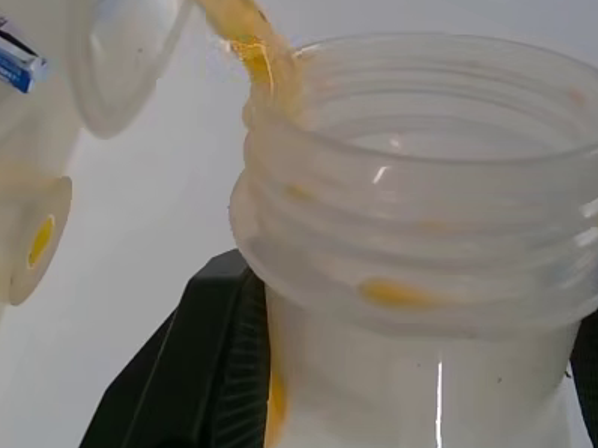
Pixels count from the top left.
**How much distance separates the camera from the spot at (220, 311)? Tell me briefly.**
Roughly 2.9 inches from the viewpoint.

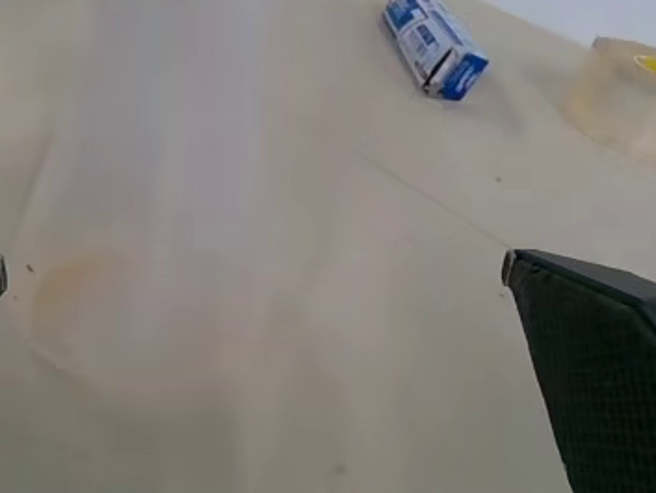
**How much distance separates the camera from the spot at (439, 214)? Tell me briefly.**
Roughly 15.0 inches from the viewpoint.

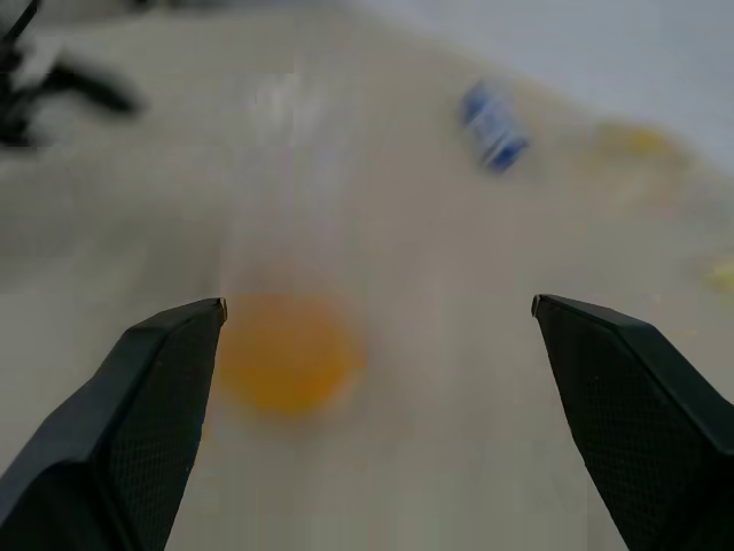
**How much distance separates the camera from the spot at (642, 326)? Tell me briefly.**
Roughly 2.9 inches from the viewpoint.

